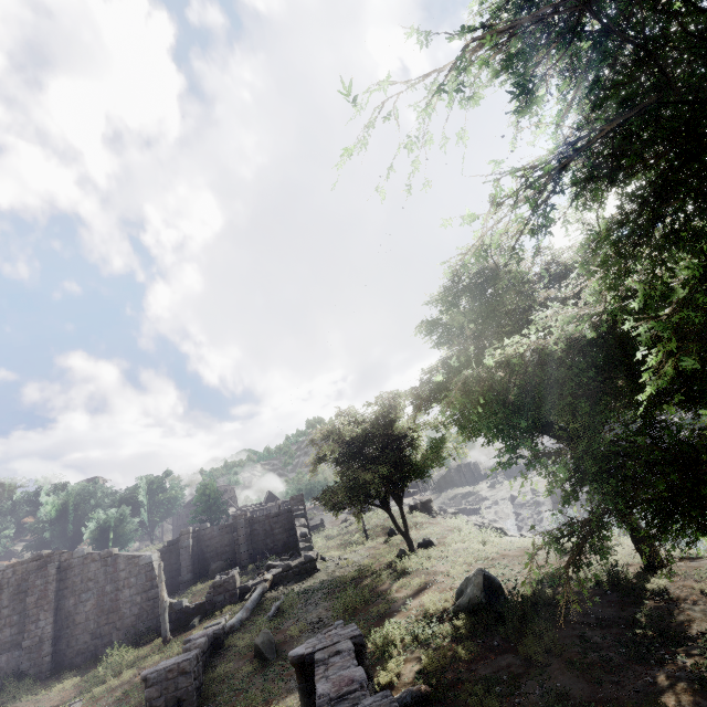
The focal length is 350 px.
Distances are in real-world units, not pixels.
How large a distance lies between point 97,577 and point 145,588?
2.79m

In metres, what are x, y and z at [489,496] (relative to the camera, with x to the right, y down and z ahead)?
(26.22, 27.49, 67.94)

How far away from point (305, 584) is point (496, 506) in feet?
158

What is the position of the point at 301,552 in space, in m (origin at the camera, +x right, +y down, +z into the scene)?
(-3.39, 12.88, 22.83)

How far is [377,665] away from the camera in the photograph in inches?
407

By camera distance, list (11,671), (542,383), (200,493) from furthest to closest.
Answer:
1. (200,493)
2. (11,671)
3. (542,383)

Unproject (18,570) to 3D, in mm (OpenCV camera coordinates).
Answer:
(-18895, 12233, 19922)

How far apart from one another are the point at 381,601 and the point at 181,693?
7.50 meters

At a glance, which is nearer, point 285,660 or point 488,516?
point 285,660

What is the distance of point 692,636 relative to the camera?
7750mm

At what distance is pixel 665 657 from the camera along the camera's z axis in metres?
7.03

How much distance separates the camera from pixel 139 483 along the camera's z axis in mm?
60031

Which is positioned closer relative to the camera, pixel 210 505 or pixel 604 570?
pixel 604 570

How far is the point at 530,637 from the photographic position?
28.3 ft

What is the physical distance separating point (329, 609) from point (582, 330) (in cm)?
1673

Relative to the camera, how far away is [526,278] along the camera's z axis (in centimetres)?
1040

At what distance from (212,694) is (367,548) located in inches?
615

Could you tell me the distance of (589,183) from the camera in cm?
201

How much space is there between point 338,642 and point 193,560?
26.7 m

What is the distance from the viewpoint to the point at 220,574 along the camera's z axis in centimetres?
2155

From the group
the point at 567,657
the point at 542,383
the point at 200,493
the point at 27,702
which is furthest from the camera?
the point at 200,493

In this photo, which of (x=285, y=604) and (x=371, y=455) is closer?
(x=285, y=604)

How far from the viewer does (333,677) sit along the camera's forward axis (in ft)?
19.3
